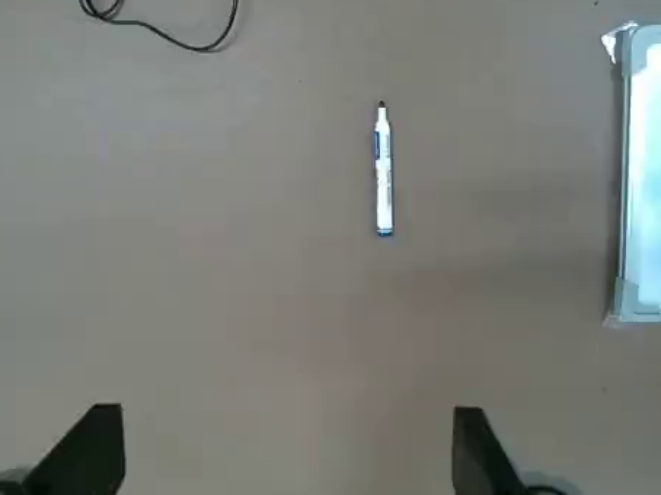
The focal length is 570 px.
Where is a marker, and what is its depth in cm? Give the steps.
Pixel: (382, 128)
Opposite edges: (382, 101), (385, 235)
Size in the image = sqrt((385 - 382)^2 + (235 - 101)^2) = 134 px
Physical size ≈ 13.6 cm
Distance = focal length * physical size / size in the image = 570 * 13.6 / 134 = 57.9 cm
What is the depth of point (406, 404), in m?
0.619
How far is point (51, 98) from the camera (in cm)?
58.9
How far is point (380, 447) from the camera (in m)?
0.628
